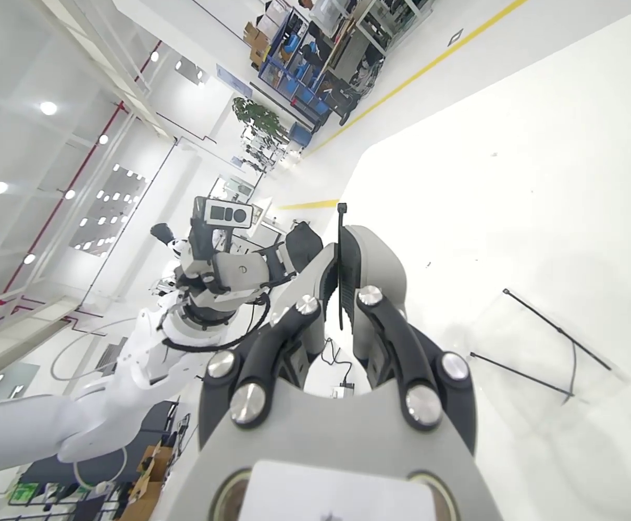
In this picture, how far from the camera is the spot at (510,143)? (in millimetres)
Approximately 313mm.

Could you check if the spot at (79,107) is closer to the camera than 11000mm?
Yes.

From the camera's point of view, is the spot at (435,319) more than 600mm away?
No.

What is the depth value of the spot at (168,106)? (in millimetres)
Maybe 5649mm.

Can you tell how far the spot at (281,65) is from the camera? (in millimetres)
Somewhere near 3706mm.

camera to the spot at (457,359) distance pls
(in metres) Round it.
I'd estimate 0.07m.

